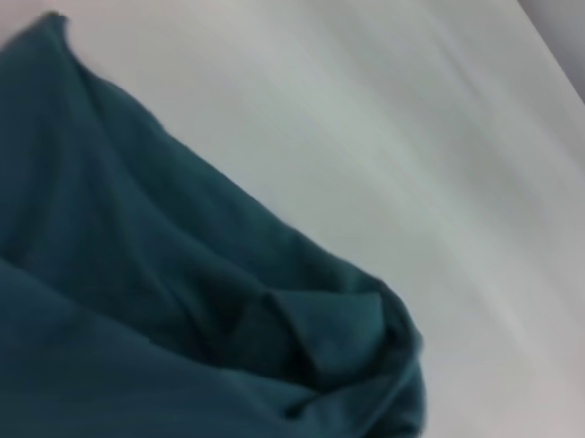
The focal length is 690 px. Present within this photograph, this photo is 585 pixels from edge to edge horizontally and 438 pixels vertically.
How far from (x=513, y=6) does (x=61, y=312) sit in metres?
0.44

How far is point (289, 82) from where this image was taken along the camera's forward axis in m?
0.36

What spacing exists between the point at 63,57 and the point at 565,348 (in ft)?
1.11

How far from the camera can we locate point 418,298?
368mm

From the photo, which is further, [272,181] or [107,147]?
[272,181]

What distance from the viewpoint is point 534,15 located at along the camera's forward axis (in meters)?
0.55

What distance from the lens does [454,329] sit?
37.8 cm

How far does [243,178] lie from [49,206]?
9.5cm

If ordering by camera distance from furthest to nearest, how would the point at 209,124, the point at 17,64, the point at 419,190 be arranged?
the point at 419,190 → the point at 209,124 → the point at 17,64

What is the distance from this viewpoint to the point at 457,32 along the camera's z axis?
0.48 meters

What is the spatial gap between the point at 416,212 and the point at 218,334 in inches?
6.27

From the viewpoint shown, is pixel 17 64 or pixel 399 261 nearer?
pixel 17 64

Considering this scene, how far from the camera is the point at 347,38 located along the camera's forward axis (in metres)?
0.40

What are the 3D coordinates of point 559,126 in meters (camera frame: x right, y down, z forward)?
(0.200, -0.069, 0.521)

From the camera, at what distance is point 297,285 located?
310mm

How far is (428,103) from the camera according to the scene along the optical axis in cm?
43.0

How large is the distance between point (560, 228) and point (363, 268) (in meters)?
0.20

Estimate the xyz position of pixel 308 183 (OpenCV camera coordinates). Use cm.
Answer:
(0.8, -1.8, 34.7)

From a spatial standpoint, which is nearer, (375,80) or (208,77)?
(208,77)

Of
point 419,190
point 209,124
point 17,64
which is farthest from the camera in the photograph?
point 419,190

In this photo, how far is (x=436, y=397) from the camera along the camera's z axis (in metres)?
0.35

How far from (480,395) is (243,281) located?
0.17 meters

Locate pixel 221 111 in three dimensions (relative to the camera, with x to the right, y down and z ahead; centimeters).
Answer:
(-3.4, -5.1, 32.7)
